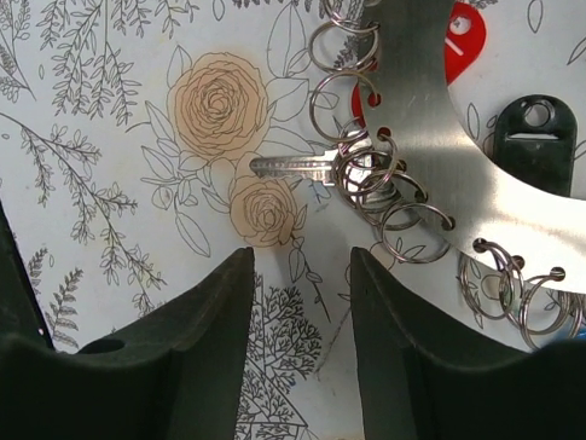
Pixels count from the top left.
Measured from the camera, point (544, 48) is 13.7 cm away.
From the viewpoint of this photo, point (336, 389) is 17.0 cm away.
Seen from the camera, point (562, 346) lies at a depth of 3.3 cm.
